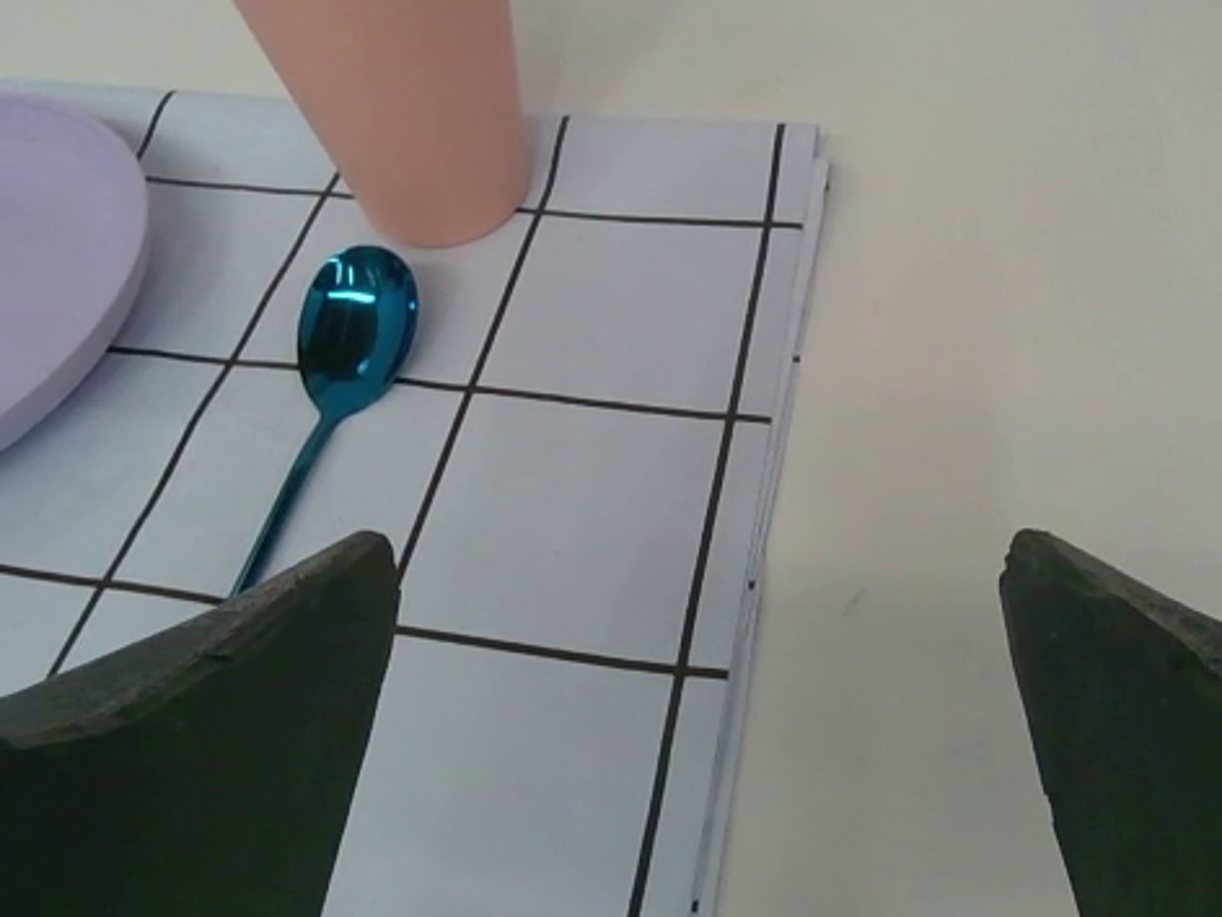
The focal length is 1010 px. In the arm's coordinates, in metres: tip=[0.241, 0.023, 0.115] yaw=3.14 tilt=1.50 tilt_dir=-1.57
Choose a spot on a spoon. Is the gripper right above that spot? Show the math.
Spoon: pixel (358, 317)
Spot straight below the gripper: (733, 778)
Offset right in the picture ≈ -0.111 m
Offset up in the picture ≈ 0.135 m
Picture right, in the arm's axes = (cos(yaw), sin(yaw)) = (cos(3.14), sin(3.14)) = (-1.000, 0.002)
Picture up, in the arm's axes = (-sin(yaw), cos(yaw)) = (-0.002, -1.000)
Move = offset right × picture right + offset up × picture up = -0.111 × (-1.000, 0.002) + 0.135 × (-0.002, -1.000) = (0.111, -0.135) m
Target = tip + move = (0.241, 0.023) + (0.111, -0.135) = (0.352, -0.112) m
Distance to move = √(0.111² + (-0.135)²) = 0.175 m
Lined up (within 0.02 m)? 0.175 ≥ 0.02, so no
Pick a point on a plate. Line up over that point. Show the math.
Plate: pixel (9, 200)
Spot straight below the gripper: (733, 778)
Offset right in the picture ≈ -0.266 m
Offset up in the picture ≈ 0.216 m
Picture right, in the arm's axes = (cos(yaw), sin(yaw)) = (cos(3.14), sin(3.14)) = (-1.000, 0.002)
Picture up, in the arm's axes = (-sin(yaw), cos(yaw)) = (-0.002, -1.000)
Move = offset right × picture right + offset up × picture up = -0.266 × (-1.000, 0.002) + 0.216 × (-0.002, -1.000) = (0.266, -0.217) m
Target = tip + move = (0.241, 0.023) + (0.266, -0.217) = (0.507, -0.194) m
Distance to move = √(0.266² + (-0.217)²) = 0.343 m
Lined up before moving (within 0.02 m)? 0.343 ≥ 0.02, so no
